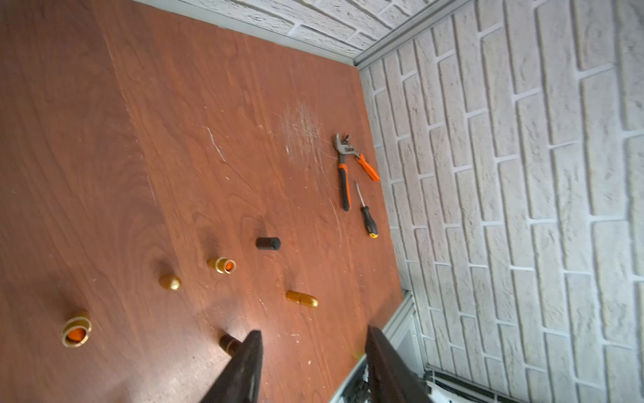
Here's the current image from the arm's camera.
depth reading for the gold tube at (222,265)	12.0 inches
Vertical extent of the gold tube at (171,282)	1.4 inches
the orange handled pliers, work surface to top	0.6 inches
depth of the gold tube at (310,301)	15.4 inches
